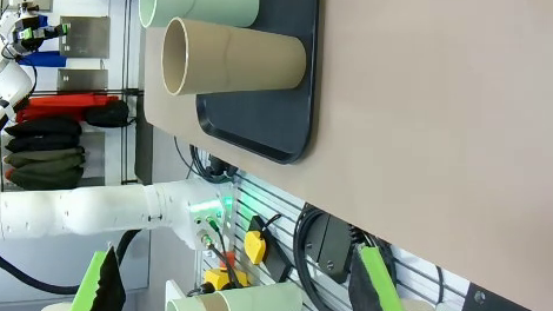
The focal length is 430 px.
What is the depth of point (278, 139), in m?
0.565
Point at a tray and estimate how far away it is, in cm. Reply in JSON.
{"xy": [267, 123], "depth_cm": 58.8}
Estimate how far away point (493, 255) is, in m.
0.288
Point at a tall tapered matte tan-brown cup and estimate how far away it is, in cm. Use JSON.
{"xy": [207, 58], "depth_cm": 43.4}
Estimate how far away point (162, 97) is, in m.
1.012
